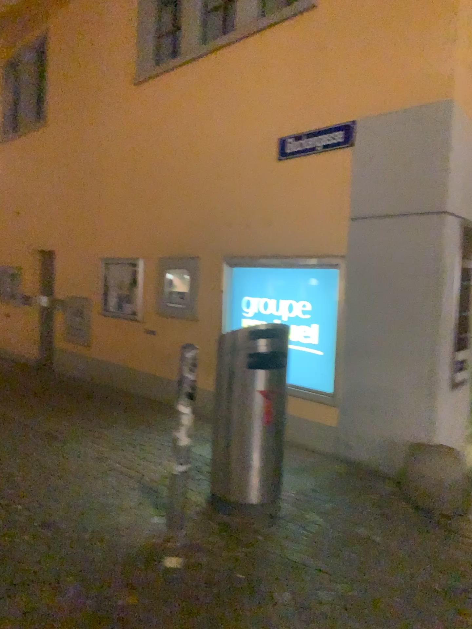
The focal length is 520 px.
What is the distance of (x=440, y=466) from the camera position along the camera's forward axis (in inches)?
145

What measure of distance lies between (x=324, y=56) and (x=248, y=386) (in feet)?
9.98

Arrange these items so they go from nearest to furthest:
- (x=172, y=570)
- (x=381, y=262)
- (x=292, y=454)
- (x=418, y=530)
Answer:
(x=172, y=570) → (x=418, y=530) → (x=381, y=262) → (x=292, y=454)

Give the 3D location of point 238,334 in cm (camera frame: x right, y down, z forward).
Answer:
(2, 17, 341)

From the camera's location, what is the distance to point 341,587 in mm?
2709

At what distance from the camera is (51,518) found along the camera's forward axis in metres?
3.33

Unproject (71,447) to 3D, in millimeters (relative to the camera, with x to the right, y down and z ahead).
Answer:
(-1477, 1260, 4738)

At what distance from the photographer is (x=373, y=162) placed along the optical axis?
4.25 metres

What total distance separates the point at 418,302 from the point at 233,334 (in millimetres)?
1519

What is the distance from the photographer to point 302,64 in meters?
4.77

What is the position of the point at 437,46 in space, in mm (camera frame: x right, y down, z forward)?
(1493, -1924, 3871)

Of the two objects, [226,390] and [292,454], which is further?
[292,454]

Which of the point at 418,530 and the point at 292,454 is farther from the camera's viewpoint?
the point at 292,454

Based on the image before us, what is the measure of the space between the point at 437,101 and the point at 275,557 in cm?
333

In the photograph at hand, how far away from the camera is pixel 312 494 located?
3.81 m

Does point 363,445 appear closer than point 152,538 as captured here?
No

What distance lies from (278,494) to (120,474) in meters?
1.26

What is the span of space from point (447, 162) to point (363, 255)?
945 mm

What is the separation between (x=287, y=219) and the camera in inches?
194

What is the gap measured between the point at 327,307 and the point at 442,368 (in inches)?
46.7

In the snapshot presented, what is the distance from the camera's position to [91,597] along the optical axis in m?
2.53

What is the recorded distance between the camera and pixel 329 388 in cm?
473

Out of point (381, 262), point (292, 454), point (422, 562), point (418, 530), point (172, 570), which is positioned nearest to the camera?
point (172, 570)
